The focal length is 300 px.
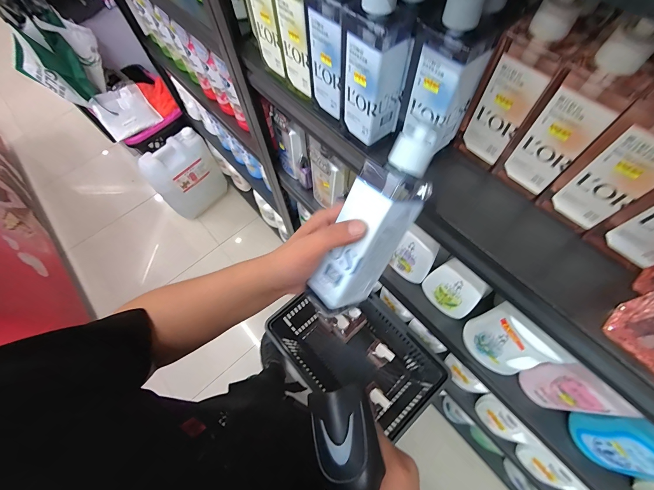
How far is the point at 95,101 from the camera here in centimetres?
159.0

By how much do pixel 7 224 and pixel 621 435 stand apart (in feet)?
8.24

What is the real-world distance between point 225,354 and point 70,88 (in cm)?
162.5

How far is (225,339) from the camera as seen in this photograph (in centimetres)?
154.1

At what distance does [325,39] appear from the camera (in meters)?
0.37

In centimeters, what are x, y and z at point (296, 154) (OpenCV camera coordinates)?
(-7.8, -23.1, 76.0)

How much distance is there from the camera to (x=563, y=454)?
646 mm

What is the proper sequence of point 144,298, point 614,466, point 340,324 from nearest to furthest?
point 144,298 → point 614,466 → point 340,324

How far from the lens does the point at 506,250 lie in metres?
0.46

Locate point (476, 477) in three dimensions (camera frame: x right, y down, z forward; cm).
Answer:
(63.0, 98.0, 125.8)

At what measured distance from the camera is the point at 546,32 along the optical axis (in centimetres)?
29.4

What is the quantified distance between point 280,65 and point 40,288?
170.8 centimetres

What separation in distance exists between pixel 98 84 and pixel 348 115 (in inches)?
72.73

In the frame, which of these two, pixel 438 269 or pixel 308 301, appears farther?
pixel 308 301

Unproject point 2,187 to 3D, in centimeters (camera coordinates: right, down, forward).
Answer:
(-205.2, -36.2, 188.8)

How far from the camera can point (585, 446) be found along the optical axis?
538 millimetres

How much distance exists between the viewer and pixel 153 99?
1636 millimetres

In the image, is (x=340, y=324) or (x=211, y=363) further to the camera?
(x=211, y=363)

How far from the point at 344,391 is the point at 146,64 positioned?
234.5 centimetres

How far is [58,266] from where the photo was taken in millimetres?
1718

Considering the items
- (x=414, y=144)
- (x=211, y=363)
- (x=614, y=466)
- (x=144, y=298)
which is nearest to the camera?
(x=414, y=144)

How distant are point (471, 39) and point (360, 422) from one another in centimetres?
40.0

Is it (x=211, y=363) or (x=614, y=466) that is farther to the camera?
(x=211, y=363)
